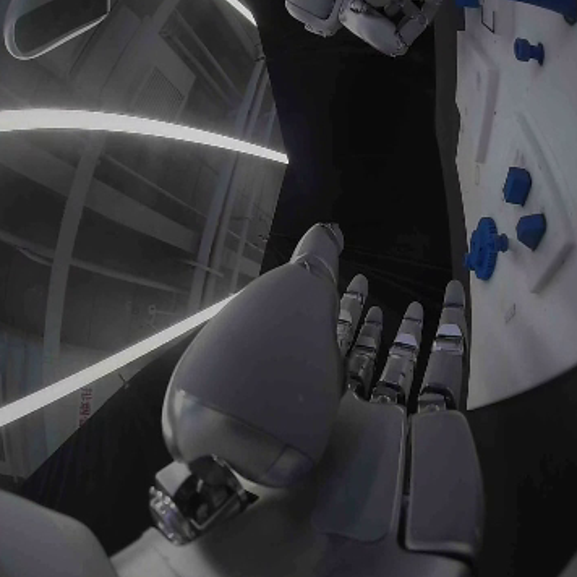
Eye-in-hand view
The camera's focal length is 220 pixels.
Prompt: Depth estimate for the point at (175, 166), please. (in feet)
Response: ~6.6 ft.

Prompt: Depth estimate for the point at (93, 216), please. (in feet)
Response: ~4.9 ft.

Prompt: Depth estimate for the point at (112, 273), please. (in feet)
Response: ~5.8 ft.

